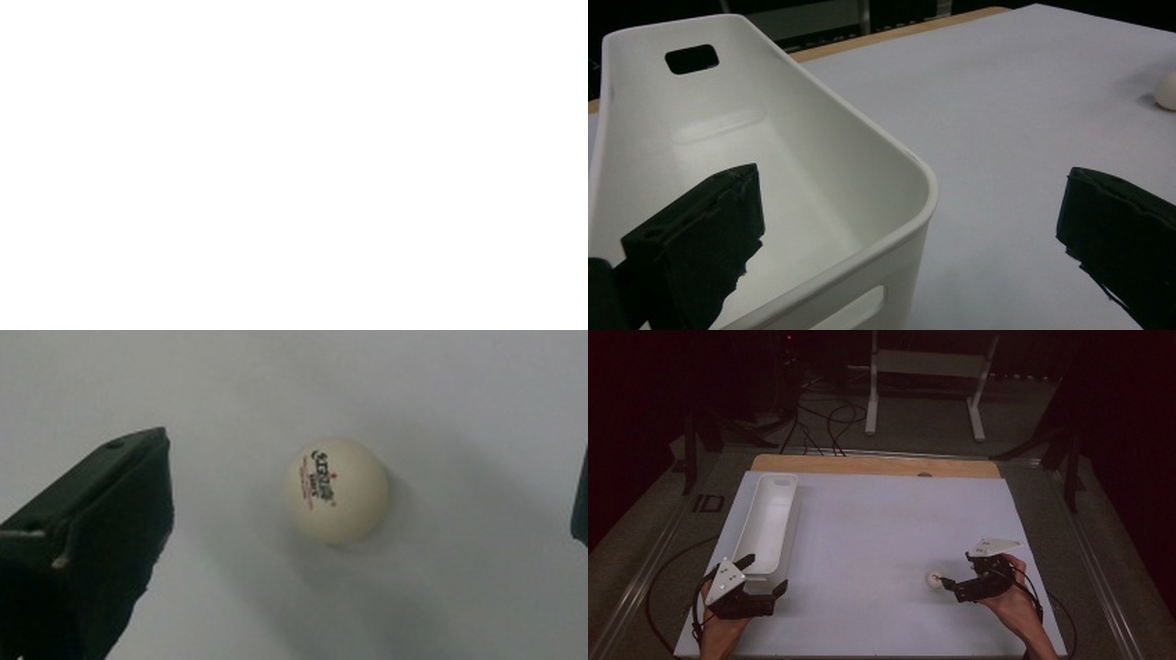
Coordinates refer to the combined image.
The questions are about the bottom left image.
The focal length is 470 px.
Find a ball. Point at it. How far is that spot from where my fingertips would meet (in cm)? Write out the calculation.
Where the fingertips would meet: at (361, 454), depth ≈ 11.2 cm
Ball: at (337, 490), depth ≈ 16.0 cm
Ahead = object depth - fingertip depth = 16.0 - 11.2 = 4.8 cm
Right of the fingertips ≈ -0.5 cm
Down from the fingertips ≈ 1.5 cm
Straight-line distance = sqrt(ahead^2 + right^2 + down^2) = sqrt(4.8^2 + (-0.5)^2 + 1.5^2) = 5.1 cm
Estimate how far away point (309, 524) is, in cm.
16.4
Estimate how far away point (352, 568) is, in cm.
18.6
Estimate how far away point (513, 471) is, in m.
0.20
